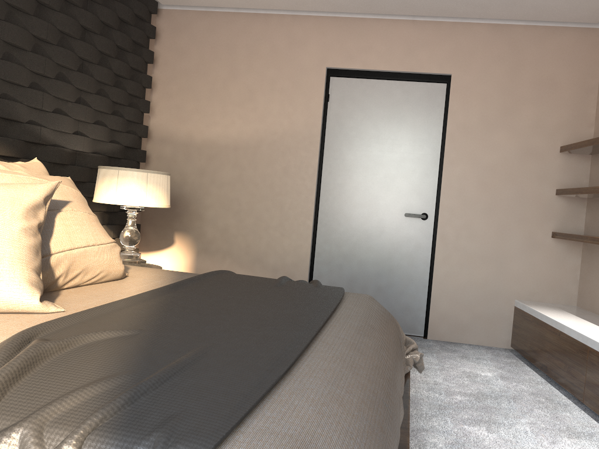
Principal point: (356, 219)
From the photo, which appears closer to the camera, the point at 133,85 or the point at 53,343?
the point at 53,343

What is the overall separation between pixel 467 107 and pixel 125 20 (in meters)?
2.62

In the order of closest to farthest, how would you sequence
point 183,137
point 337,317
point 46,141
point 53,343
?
1. point 53,343
2. point 337,317
3. point 46,141
4. point 183,137

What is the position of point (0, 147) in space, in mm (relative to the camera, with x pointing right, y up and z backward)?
(-1875, 382, -2713)

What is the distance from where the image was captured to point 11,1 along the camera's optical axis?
8.86 ft

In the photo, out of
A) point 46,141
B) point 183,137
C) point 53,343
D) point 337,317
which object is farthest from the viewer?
point 183,137

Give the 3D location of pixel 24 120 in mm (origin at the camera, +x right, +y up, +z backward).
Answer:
(-1848, 553, -2866)

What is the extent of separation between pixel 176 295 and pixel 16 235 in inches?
20.0

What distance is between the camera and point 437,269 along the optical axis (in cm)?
406

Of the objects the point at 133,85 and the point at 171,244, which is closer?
the point at 133,85

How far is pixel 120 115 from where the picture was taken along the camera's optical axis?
3822 mm

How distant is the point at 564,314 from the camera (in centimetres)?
350

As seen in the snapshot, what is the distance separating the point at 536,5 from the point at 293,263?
8.62 feet

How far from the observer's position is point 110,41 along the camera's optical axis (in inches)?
140

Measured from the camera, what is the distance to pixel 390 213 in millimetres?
4146

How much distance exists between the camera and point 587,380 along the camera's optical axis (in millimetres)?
2830

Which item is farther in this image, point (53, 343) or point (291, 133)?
point (291, 133)

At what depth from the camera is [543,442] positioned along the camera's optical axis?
7.69 feet

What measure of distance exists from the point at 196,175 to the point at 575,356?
3136 millimetres

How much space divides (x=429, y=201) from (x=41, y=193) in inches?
117

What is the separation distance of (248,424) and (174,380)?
0.64 ft

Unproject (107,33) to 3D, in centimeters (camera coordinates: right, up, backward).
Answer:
(-173, 129, -358)

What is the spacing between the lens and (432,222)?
4.11 m
